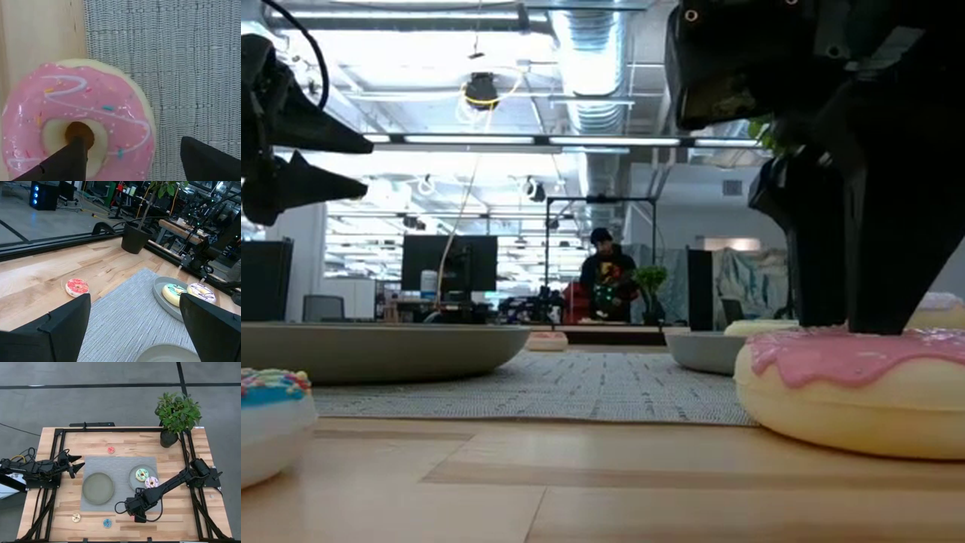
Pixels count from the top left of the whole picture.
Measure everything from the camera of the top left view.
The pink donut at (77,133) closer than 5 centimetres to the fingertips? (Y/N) Y.
